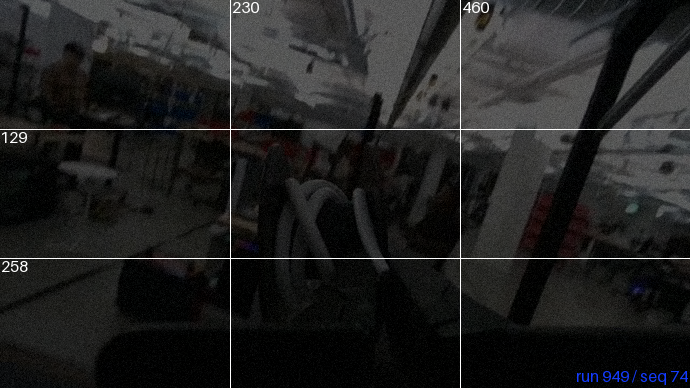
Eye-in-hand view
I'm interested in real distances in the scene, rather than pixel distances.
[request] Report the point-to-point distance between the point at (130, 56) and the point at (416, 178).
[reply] 4.32 meters
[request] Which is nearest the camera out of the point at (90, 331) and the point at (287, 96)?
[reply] the point at (90, 331)
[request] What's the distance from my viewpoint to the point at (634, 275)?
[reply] 4.52 meters
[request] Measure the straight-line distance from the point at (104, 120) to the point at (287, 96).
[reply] 2.33 meters
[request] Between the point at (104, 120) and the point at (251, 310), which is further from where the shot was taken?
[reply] the point at (104, 120)
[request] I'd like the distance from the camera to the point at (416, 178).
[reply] 5.14 meters
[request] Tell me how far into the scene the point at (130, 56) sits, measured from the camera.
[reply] 4.69 meters
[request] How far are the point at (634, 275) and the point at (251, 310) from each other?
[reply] 4.88 meters
